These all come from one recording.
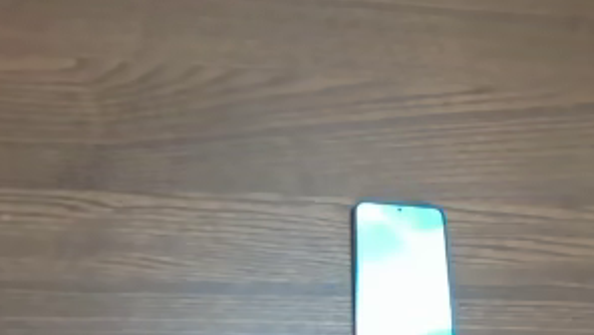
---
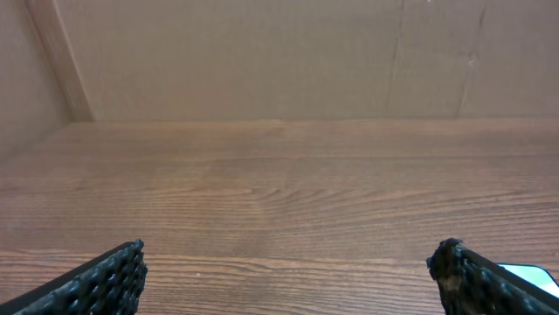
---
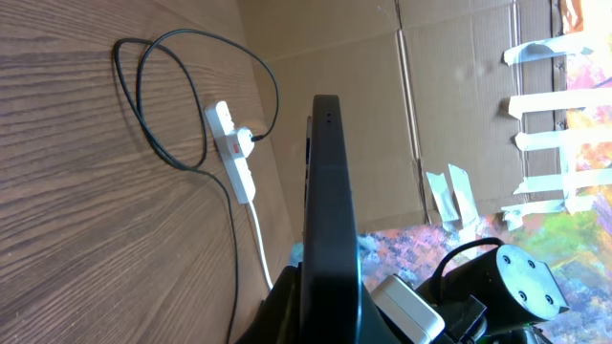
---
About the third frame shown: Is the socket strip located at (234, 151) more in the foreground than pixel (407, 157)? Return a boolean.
True

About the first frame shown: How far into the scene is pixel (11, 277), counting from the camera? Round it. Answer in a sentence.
In camera coordinates, pixel (11, 277) has a depth of 46 centimeters.

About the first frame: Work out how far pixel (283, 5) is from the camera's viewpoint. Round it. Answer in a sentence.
The distance from the camera to pixel (283, 5) comes out to 61 centimeters.

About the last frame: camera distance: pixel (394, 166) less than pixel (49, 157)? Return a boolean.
False

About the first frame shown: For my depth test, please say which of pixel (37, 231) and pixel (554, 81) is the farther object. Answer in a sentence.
Between pixel (554, 81) and pixel (37, 231), the one that lies farther from the camera is pixel (554, 81).

